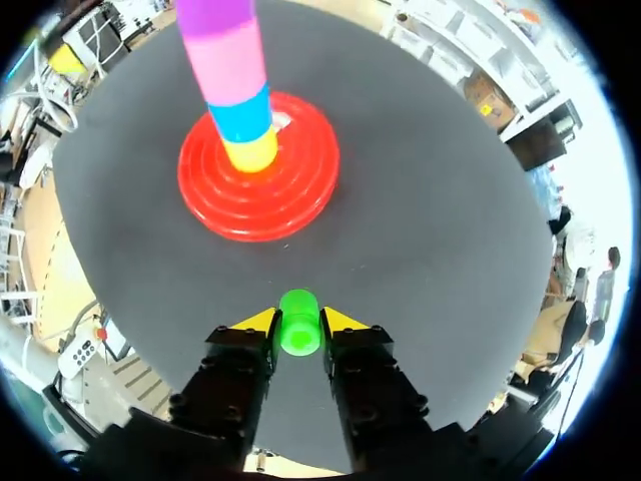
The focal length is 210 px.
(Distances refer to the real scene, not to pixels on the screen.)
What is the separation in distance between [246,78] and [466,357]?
382mm

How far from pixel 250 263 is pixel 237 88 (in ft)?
0.50

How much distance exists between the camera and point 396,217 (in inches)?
8.44

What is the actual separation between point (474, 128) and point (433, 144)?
0.416 ft

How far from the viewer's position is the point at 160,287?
190 millimetres

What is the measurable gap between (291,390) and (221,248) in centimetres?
17.2

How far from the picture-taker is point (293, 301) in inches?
4.72

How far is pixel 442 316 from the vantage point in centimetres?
20.5

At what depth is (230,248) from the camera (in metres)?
0.20

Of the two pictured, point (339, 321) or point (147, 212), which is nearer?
point (339, 321)

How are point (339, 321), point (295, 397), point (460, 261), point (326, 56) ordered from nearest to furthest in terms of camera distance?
point (339, 321)
point (295, 397)
point (460, 261)
point (326, 56)

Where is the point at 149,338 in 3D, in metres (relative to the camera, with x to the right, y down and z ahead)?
(-0.193, 0.127, 0.181)

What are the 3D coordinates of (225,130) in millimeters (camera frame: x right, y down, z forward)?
(-57, -72, 127)

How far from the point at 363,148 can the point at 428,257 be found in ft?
0.47

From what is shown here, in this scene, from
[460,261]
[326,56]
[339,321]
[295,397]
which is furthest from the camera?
[326,56]

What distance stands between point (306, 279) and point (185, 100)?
28.4 centimetres

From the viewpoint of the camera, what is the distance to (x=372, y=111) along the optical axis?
22.7cm

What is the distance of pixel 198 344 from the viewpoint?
7.31 inches

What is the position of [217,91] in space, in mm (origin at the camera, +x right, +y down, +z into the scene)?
(-48, -76, 86)

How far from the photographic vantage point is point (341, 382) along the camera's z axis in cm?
6.2

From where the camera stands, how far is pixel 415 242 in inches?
8.38

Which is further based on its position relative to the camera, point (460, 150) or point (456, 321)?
point (460, 150)
